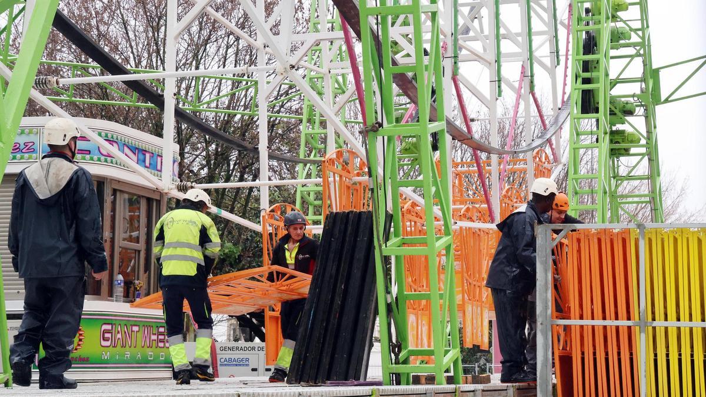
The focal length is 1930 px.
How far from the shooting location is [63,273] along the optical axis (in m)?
13.2

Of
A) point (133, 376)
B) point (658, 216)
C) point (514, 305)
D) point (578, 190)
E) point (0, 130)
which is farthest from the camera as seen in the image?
point (658, 216)

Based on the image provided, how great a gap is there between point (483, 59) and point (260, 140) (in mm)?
6689

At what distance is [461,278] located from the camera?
26687mm

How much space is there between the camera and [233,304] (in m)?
21.4

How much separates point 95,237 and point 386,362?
2653 mm

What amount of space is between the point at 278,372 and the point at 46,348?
20.6 feet

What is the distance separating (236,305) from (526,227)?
5575mm

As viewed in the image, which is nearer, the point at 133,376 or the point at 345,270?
the point at 345,270

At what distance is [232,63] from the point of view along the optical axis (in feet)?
194

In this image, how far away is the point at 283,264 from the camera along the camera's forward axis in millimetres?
20641

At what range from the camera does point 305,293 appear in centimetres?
1937

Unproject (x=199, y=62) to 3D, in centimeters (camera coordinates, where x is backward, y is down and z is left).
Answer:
(-5787, -410, 462)

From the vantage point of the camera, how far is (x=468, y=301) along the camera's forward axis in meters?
26.2

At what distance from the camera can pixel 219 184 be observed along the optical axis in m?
25.4

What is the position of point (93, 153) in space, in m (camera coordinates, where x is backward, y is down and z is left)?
(-25.06, -0.59, 3.38)

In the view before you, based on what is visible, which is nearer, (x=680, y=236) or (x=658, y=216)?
(x=680, y=236)

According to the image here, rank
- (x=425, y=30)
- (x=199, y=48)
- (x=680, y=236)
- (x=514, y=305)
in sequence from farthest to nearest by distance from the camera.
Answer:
(x=199, y=48) > (x=425, y=30) > (x=514, y=305) > (x=680, y=236)

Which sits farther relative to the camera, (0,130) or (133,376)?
(133,376)

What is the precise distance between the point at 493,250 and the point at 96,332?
26.3ft

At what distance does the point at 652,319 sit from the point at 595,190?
26.0 m

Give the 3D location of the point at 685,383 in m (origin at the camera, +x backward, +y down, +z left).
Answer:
(-14.41, 1.38, -2.49)

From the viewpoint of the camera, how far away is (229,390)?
952 cm
